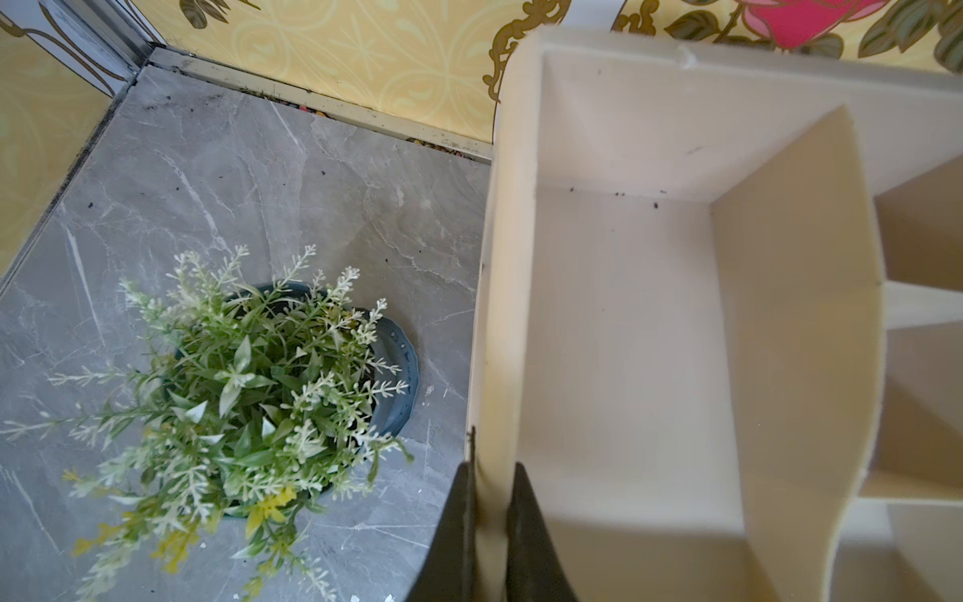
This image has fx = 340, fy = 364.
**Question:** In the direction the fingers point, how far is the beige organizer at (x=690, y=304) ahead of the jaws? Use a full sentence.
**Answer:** Depth-wise, along the approach, the beige organizer at (x=690, y=304) lies in front of the fingers by 8.0 centimetres.

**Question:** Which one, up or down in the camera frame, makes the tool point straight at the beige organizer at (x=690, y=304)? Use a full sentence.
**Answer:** For the jaws to point directly at the beige organizer at (x=690, y=304), the camera frame direction is up.

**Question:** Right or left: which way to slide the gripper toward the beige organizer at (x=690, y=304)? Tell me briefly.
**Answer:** The beige organizer at (x=690, y=304) lies to the gripper's right.

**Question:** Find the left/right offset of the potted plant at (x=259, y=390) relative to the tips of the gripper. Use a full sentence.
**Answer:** With respect to the gripper tips, the lateral displacement of the potted plant at (x=259, y=390) is 11.8 centimetres left.

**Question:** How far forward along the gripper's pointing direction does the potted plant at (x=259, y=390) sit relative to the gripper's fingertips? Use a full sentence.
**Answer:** The axial distance from the jaws to the potted plant at (x=259, y=390) is 7.3 centimetres.

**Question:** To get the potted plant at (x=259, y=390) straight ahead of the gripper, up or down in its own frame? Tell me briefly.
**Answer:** Go down.

